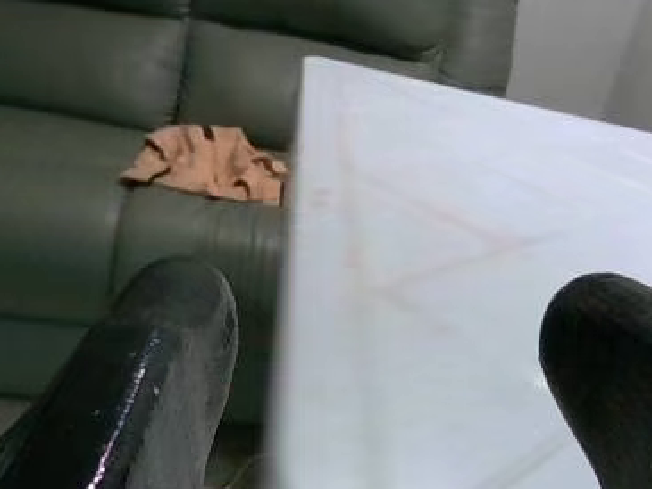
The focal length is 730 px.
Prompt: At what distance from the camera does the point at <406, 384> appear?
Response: 28.7 centimetres

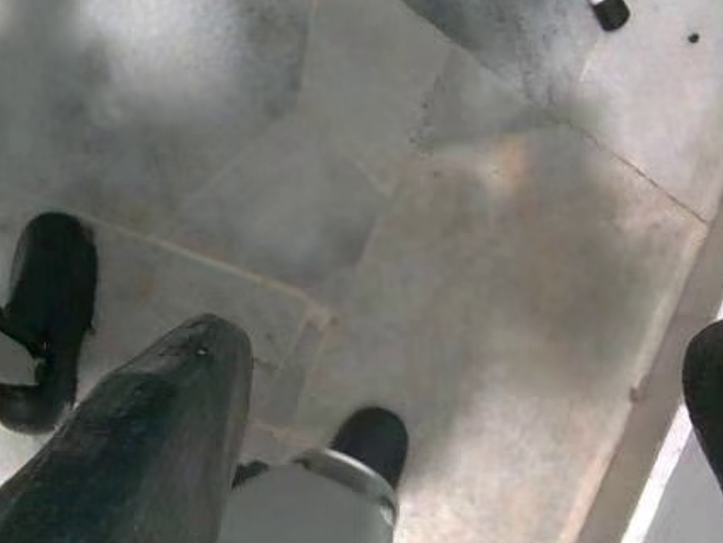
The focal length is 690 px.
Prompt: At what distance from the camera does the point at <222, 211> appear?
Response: 64.6 centimetres

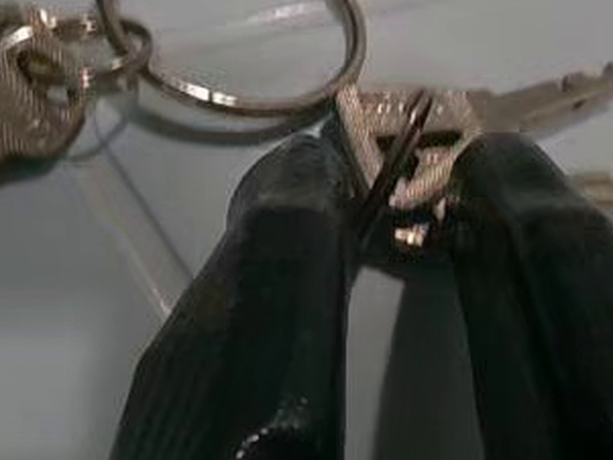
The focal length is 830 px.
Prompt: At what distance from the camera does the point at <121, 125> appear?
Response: 11.5 centimetres

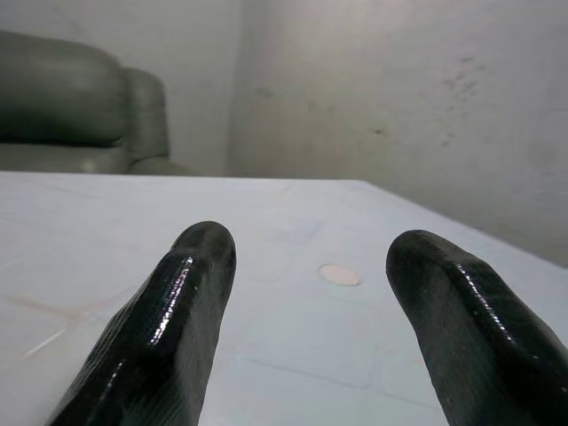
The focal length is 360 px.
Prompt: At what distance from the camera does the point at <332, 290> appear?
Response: 39.4 centimetres

